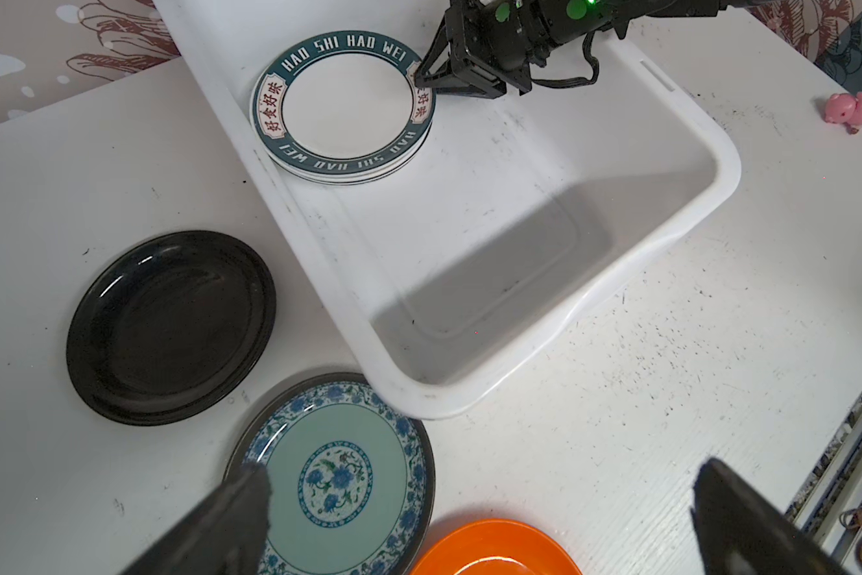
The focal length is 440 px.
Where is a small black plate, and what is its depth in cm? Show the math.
Location: (169, 331)
Opposite edges: (112, 263), (229, 392)
Apparent size = sqrt((229 - 112)^2 + (392 - 263)^2) = 174 px
Actual size ≈ 14.7 cm
Distance from the camera = focal length * actual size / apparent size = 440 * 14.7 / 174 = 37.2 cm
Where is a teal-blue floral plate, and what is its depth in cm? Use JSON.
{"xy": [347, 461], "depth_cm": 34.0}
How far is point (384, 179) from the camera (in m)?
0.455
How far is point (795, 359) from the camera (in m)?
0.430
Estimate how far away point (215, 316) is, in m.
0.367
